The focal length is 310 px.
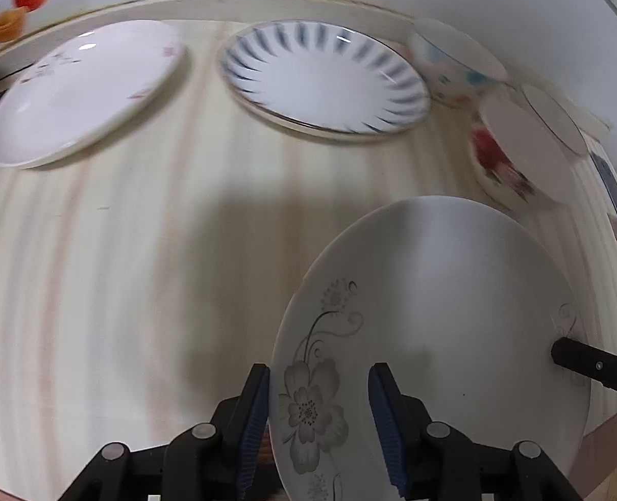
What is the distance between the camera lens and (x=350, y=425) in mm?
118

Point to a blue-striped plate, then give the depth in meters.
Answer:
(324, 79), 0.269 meters

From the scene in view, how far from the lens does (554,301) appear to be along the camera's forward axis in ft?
0.491

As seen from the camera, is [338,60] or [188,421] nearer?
[188,421]

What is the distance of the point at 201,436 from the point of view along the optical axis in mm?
68

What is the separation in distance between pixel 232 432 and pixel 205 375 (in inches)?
3.72

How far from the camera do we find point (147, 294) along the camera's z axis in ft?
0.552

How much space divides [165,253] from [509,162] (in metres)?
0.245

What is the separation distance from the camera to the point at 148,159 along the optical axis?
0.205 m

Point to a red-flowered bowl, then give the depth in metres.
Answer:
[515,152], 0.195 metres

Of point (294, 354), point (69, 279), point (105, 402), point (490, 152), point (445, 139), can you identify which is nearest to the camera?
point (294, 354)

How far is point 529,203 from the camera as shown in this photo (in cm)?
20.7

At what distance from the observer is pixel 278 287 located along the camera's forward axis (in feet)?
0.603

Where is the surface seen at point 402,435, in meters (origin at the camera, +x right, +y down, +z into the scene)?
(0.025, 0.048, 0.069)

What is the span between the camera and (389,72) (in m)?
0.279

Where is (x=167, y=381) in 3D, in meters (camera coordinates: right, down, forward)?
(-0.080, 0.071, 0.151)

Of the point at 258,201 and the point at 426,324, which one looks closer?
the point at 426,324

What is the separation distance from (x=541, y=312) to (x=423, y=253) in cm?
9.1

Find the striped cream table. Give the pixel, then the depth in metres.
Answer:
[87, 275], 0.165 metres

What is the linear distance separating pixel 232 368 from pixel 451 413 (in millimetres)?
126
